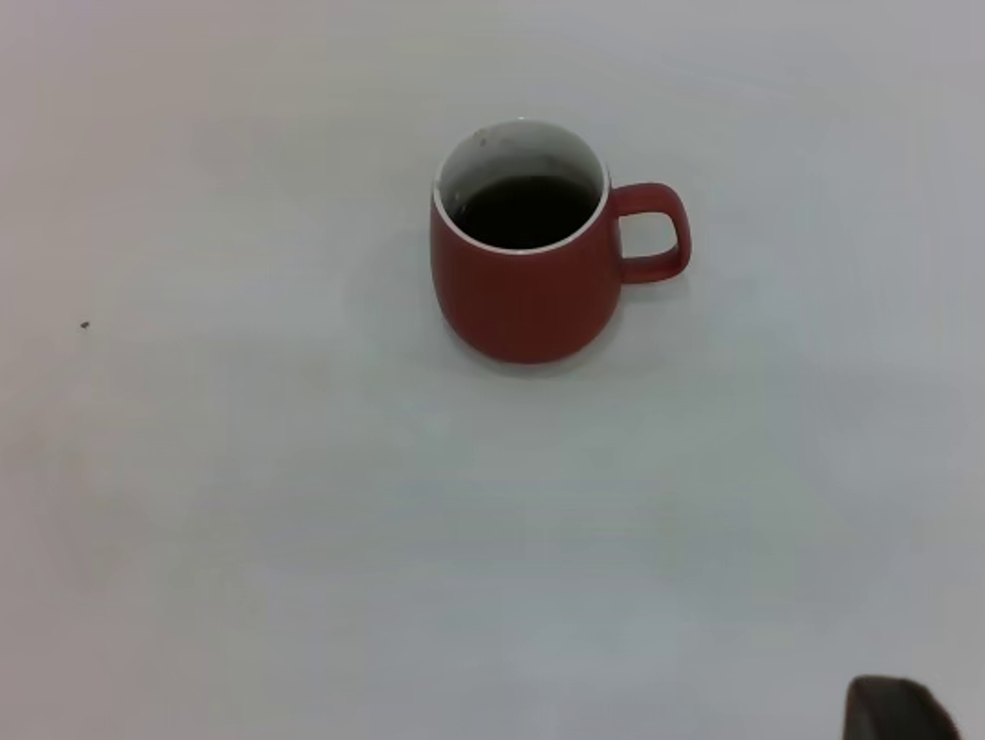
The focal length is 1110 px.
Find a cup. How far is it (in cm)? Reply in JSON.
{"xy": [533, 303], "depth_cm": 51.4}
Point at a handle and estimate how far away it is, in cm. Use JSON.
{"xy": [643, 196], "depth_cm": 52.4}
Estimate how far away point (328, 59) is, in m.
0.675
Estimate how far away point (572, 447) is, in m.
0.553
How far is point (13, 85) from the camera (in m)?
0.662
